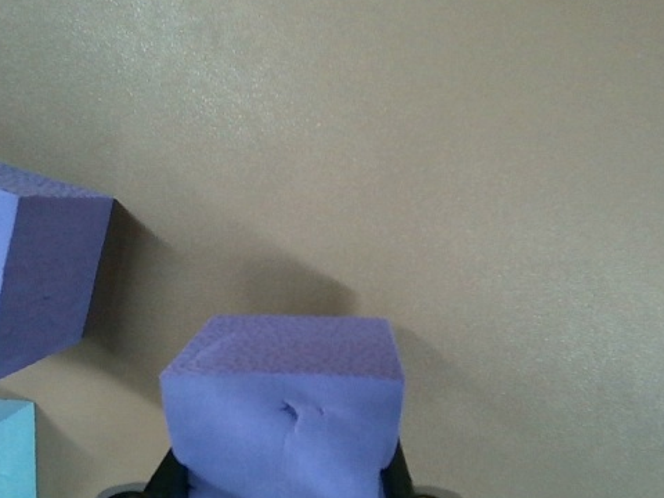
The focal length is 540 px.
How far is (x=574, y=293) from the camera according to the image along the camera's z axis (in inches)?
8.01

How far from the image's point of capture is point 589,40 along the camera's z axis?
0.20 meters

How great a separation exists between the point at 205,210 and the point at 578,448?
0.570ft

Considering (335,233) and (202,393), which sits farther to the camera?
(335,233)

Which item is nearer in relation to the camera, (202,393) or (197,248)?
(202,393)

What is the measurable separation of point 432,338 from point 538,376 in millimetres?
44

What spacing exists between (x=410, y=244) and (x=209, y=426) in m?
0.11

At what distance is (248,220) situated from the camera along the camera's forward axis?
20.5 cm

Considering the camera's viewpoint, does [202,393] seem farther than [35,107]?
No

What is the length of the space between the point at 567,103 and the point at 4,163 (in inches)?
8.43

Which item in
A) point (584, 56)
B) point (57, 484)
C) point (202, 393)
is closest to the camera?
point (202, 393)

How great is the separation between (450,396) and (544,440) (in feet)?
0.14

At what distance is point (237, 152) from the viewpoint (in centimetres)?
20.3

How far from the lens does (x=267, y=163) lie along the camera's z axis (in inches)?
8.00

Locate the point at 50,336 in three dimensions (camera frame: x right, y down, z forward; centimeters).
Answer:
(-10.0, 3.1, 18.6)

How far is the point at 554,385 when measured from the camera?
207 mm

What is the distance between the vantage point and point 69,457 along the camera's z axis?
0.22m

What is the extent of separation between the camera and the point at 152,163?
205mm

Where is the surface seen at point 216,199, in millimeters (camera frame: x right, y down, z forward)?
(-44, -19, 205)

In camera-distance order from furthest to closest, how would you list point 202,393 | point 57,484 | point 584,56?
point 57,484 → point 584,56 → point 202,393

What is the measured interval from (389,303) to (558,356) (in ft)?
0.22

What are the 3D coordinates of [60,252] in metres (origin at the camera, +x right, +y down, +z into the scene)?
(-0.091, 0.001, 0.177)

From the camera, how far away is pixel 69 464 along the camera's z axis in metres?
0.22
